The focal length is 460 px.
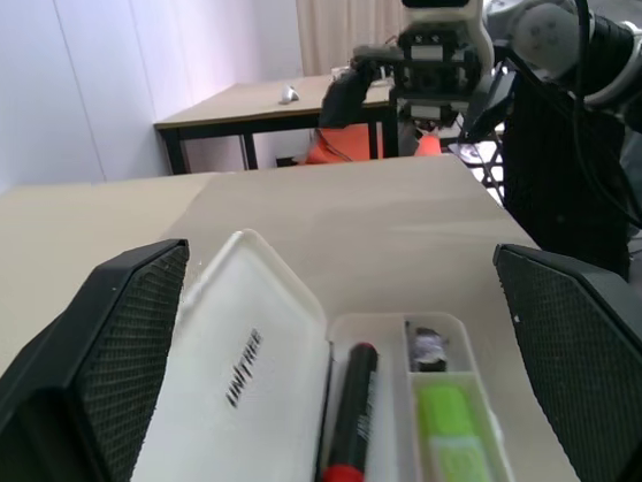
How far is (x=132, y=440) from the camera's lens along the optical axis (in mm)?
72

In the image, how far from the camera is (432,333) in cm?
29.9

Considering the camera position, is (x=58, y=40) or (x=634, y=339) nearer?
(x=634, y=339)

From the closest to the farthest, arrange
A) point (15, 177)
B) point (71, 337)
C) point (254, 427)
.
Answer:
point (71, 337) → point (254, 427) → point (15, 177)

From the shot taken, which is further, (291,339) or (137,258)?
(291,339)

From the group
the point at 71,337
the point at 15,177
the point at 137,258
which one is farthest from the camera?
the point at 15,177

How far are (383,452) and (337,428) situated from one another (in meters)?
0.031

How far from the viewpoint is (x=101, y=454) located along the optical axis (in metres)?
0.063

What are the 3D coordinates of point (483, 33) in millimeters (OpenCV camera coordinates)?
(101, -128, 275)

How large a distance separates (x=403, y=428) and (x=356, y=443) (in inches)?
1.55

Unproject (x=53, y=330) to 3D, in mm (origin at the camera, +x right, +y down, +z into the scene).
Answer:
(-37, 13, 62)

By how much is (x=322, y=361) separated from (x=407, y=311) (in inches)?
3.44

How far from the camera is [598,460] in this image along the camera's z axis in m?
0.069

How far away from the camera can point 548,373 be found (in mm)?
83

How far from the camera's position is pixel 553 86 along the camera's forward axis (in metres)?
0.352

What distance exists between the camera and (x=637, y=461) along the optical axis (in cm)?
6.2

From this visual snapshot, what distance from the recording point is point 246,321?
0.236m

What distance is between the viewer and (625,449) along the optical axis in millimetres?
63

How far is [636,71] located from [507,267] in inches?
12.58

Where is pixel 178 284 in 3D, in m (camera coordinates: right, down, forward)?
(-0.031, 0.009, 0.097)

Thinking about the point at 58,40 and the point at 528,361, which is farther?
the point at 58,40

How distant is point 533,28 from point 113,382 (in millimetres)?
356
